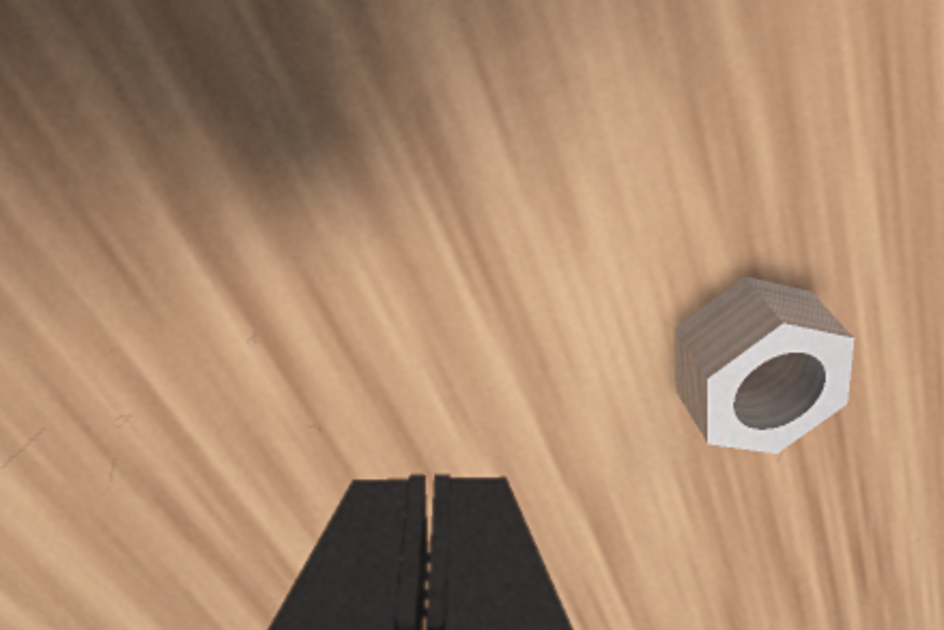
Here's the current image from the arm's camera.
Prompt: Relative to the hand, does the nut at <777, 385> fall on the left or right?
1. right
2. left
Response: 1

Prompt: Which vertical adjustment, up or down in the camera picture, aims the jaws straight at the spot at pixel <650, 177>?
1. up
2. down
Response: 1

Prompt: The nut at <777, 385> is how far from the camera?
1. 20.9cm
2. 11.1cm
Response: 1

Prompt: In this picture, the spot at pixel <871, 192> is left of the gripper or right?
1. right
2. left
Response: 1

Prompt: Range to the spot at pixel <566, 63>?
1. 16.4cm
2. 4.4cm
3. 10.6cm
4. 6.8cm
Response: 1

Prompt: Is the gripper going to be short of the spot at pixel <871, 192> even after moving 12cm in the direction it points?
1. No
2. Yes
Response: 1

